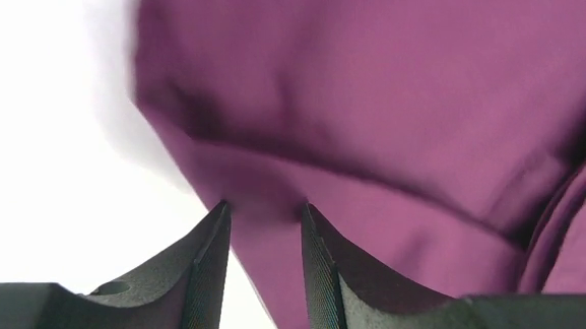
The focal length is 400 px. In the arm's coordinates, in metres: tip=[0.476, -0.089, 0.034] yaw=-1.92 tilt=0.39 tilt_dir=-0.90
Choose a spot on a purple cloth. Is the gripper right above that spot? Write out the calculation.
Purple cloth: pixel (375, 65)
Going straight down, the gripper lands at: (260, 195)
Gap right in the image ≈ 0.044 m
Gap up in the image ≈ 0.049 m
Image right, in the arm's axes = (cos(yaw), sin(yaw)) = (cos(-1.92), sin(-1.92)) = (-0.342, -0.940)
Image up, in the arm's axes = (-sin(yaw), cos(yaw)) = (0.940, -0.342)
Move = gap right · image right + gap up · image up = 0.044 · (-0.342, -0.940) + 0.049 · (0.940, -0.342) = (0.031, -0.058) m
Goal = tip + move = (0.476, -0.089) + (0.031, -0.058) = (0.507, -0.147) m
Length of the move = √(0.031² + (-0.058)²) = 0.066 m
Lined up (within 0.02 m)? 0.066 ≥ 0.02, so no
